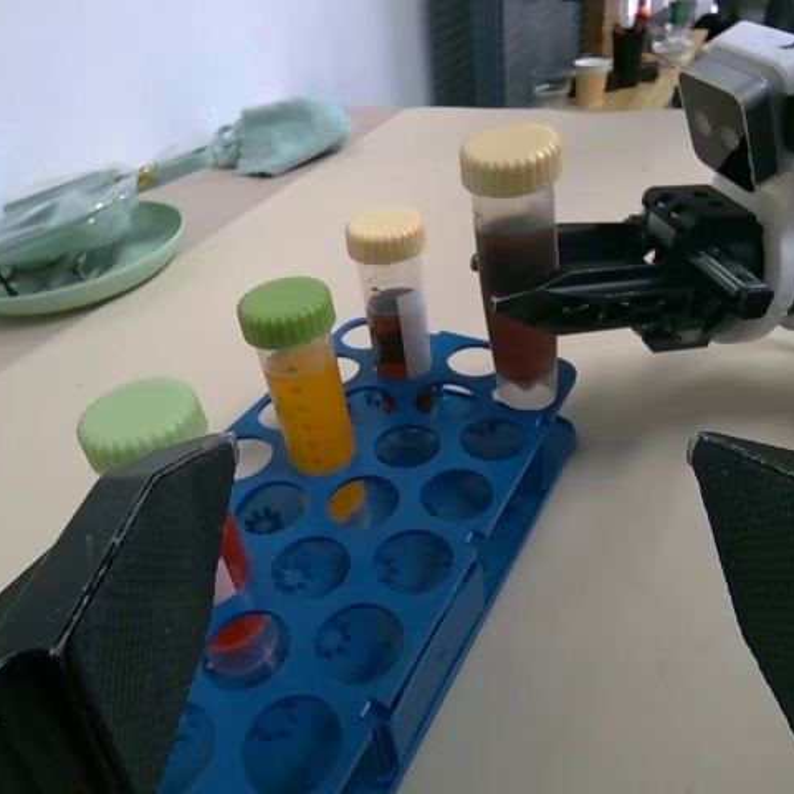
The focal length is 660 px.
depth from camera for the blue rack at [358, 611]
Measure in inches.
About 8.3 in
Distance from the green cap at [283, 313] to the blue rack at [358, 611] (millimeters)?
About 102 mm
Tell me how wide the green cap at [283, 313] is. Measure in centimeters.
About 3.2 cm
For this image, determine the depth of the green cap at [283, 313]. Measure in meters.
About 0.222 m
